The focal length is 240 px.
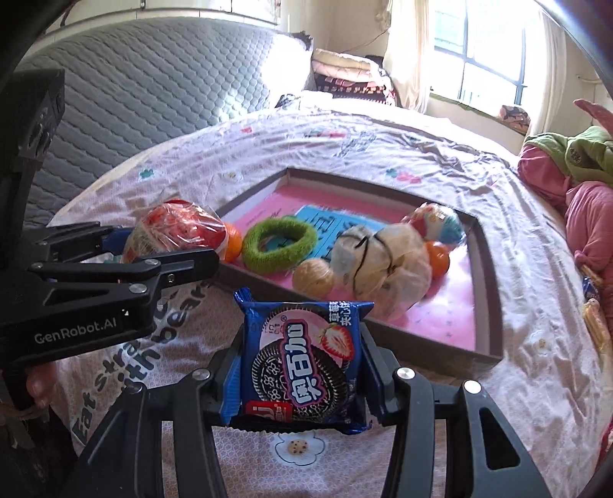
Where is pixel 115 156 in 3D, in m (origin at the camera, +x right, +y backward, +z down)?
(-0.560, -0.471, -0.332)

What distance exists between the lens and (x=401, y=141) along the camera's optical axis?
0.567 meters

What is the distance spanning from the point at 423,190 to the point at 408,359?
331 millimetres

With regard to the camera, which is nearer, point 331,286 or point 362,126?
point 331,286

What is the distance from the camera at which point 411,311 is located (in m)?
0.184

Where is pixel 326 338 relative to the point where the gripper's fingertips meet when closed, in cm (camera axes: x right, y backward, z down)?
(0.8, 3.8, -0.8)

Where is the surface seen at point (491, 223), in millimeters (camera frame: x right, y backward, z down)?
(323, -305, -78)

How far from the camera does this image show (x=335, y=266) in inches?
7.94

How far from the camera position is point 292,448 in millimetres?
120

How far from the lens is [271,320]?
0.311 ft

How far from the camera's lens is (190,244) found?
0.387ft

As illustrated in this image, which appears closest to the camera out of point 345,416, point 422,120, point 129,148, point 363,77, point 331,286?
point 345,416

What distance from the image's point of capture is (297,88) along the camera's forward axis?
4.064 ft

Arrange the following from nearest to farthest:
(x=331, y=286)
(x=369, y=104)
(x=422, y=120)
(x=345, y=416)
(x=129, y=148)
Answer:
(x=345, y=416), (x=331, y=286), (x=129, y=148), (x=422, y=120), (x=369, y=104)

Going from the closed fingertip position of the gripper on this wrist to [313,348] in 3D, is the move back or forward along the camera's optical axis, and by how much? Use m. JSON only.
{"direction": "back", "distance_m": 0.040}

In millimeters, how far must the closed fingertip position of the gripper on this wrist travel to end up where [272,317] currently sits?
40

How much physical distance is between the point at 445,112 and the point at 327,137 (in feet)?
7.921

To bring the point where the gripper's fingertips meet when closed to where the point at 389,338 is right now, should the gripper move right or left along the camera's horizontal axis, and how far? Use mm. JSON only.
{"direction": "right", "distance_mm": 57}

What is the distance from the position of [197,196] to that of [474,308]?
0.392 meters

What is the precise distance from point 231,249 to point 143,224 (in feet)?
0.339

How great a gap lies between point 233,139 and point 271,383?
0.608 meters

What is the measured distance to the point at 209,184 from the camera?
1.138 feet

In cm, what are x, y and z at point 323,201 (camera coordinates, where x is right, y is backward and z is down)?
(2.7, -32.4, -9.5)

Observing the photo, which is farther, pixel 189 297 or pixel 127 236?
pixel 189 297

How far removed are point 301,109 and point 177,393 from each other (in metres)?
1.027

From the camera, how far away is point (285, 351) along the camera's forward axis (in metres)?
0.089

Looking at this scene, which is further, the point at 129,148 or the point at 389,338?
the point at 129,148
